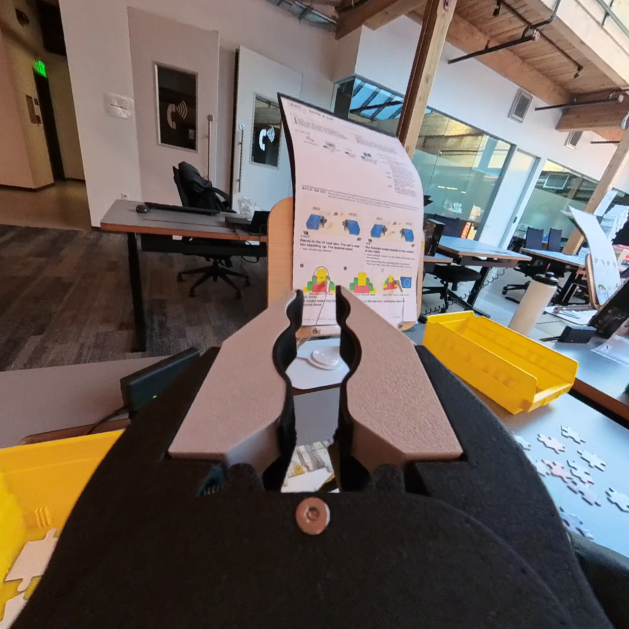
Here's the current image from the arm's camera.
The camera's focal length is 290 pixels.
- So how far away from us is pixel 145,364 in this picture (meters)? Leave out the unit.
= 0.55
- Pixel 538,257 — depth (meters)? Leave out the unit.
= 4.05
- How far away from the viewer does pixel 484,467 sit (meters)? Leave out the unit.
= 0.06
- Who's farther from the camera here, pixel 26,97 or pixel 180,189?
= pixel 26,97
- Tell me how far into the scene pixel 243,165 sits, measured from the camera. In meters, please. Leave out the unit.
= 4.04
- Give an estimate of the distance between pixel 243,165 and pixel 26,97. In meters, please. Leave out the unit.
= 4.03
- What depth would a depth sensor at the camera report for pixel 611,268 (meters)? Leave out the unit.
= 1.21
